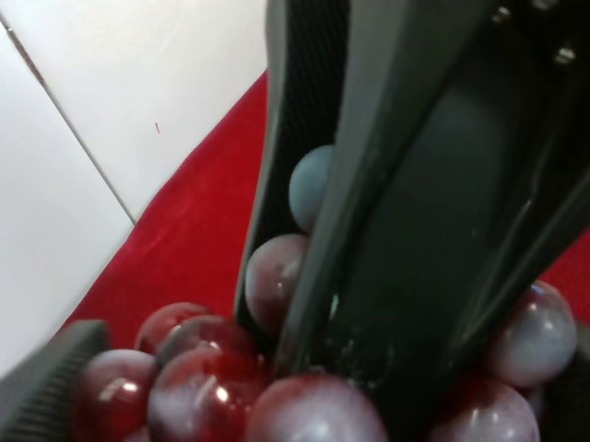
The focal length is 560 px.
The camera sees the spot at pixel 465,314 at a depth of 9.6 cm.
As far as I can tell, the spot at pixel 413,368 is 10.0 cm from the camera.
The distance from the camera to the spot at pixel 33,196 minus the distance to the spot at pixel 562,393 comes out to 31.5 cm.
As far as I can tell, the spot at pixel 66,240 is 46.2 cm from the camera.
